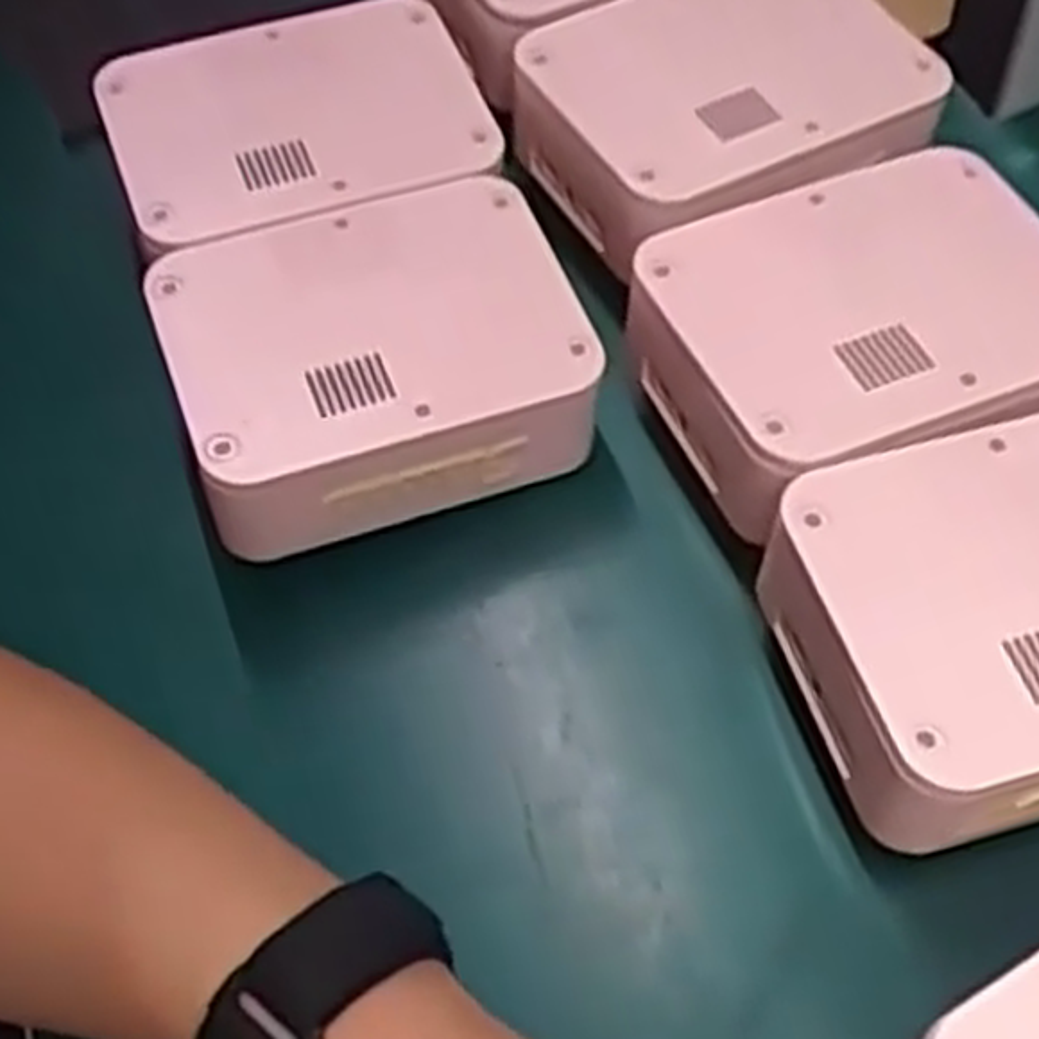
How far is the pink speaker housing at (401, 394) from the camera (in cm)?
46.5
